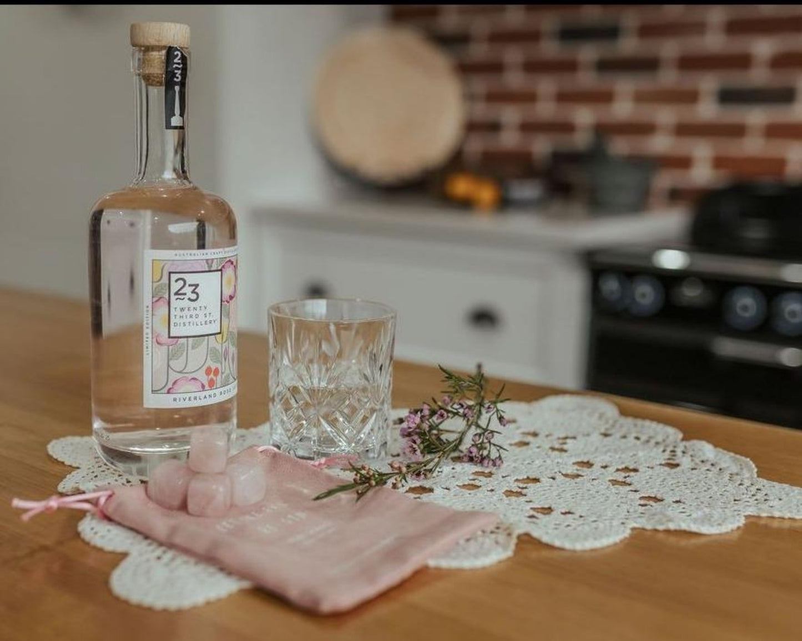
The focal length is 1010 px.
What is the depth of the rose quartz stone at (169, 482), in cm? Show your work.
Endpoints: (170, 460), (170, 510)
Real size ≈ 3.4 cm
Size in the image = 510 - 460 = 50 px
Depth = focal length × real size / size in the image = 1010 × 3.4 / 50 = 68.7 cm
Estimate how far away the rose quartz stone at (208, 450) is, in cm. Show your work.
Endpoints: (209, 426), (209, 473)
Real size ≈ 3.2 cm
Size in the image = 473 - 426 = 47 px
Depth = focal length × real size / size in the image = 1010 × 3.2 / 47 = 68.8 cm
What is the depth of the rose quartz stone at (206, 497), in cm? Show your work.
Endpoints: (186, 496), (231, 496)
Real size ≈ 3.0 cm
Size in the image = 231 - 186 = 45 px
Depth = focal length × real size / size in the image = 1010 × 3.0 / 45 = 67.3 cm
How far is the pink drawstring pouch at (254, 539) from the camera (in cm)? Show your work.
Endpoints: (13, 504), (492, 521)
Real size ≈ 30.6 cm
Size in the image = √((492 - 13)² + (521 - 504)²) = 479 px
Depth = focal length × real size / size in the image = 1010 × 30.6 / 479 = 64.5 cm
